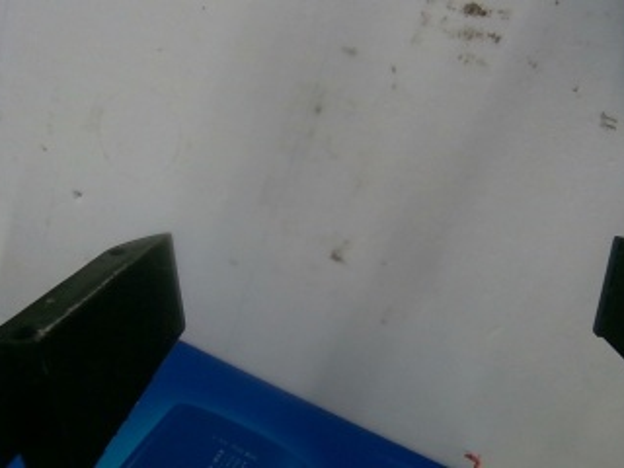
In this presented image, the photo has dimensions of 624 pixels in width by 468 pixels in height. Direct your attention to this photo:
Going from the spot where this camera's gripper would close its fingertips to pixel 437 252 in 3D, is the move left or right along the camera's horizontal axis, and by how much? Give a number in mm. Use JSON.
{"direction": "right", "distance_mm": 45}

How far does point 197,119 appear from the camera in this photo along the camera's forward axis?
22.9 cm

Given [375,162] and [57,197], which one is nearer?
[375,162]

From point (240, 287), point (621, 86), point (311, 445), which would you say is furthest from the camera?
point (240, 287)

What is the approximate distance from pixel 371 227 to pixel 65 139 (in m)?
0.180

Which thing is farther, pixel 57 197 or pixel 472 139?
pixel 57 197

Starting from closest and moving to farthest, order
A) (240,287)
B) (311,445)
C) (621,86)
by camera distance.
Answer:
(621,86) < (311,445) < (240,287)

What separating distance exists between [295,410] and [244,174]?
0.130 metres

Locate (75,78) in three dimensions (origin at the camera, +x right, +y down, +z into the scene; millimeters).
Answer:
(-130, -85, 243)

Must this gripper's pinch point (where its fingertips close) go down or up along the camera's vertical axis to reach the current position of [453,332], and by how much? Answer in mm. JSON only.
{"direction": "down", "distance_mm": 44}

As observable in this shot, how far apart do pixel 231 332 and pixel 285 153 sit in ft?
0.346

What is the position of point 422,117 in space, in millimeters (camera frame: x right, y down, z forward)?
(54, -56, 202)

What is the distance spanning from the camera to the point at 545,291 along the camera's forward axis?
0.201 m

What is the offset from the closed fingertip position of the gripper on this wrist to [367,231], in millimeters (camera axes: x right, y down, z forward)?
(10, -9, 104)

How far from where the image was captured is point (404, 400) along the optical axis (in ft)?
0.742

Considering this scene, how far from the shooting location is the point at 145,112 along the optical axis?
0.774ft

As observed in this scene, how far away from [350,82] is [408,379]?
6.18 inches

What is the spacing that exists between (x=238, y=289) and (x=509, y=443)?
0.168 metres

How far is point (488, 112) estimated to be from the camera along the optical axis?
0.194m

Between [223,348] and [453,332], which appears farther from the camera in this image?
[223,348]

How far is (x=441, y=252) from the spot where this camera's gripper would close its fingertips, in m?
0.108

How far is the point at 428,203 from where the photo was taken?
0.208 meters

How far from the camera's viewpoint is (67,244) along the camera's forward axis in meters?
0.261

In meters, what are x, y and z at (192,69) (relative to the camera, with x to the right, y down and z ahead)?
(-0.062, -0.086, 0.226)

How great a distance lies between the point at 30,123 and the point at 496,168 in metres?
0.257

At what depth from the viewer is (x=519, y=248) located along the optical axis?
20.0cm

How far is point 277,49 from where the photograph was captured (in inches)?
8.41
